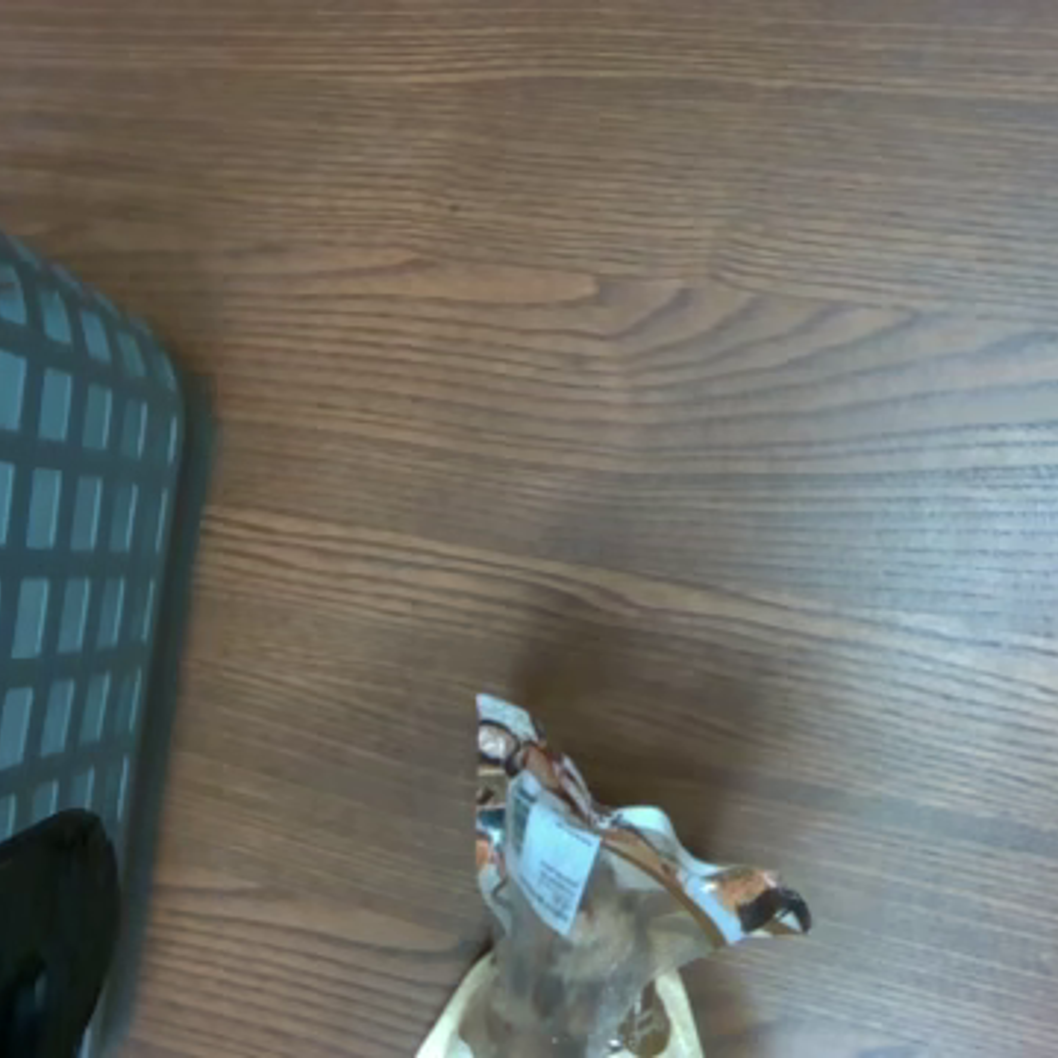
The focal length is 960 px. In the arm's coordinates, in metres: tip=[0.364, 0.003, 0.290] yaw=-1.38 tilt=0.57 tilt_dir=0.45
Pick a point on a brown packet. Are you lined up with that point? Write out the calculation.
Brown packet: at (603, 850)
Spot straight below the gripper: (721, 681)
Error right in the image: about -0.032 m
Error up in the image: about -0.047 m
Image right, in the arm's axes = (cos(yaw), sin(yaw)) = (cos(-1.38), sin(-1.38)) = (0.190, -0.982)
Image up, in the arm's axes = (-sin(yaw), cos(yaw)) = (0.982, 0.190)
Move = error right * image right + error up * image up = -0.032 * (0.190, -0.982) + (-0.047) * (0.982, 0.190) = (-0.052, 0.022) m
Target = tip + move = (0.364, 0.003) + (-0.052, 0.022) = (0.312, 0.025) m
Length of the move = sqrt((-0.052)^2 + 0.022^2) = 0.056 m
Lined up (within 0.02 m)? 0.056 >= 0.02, so no
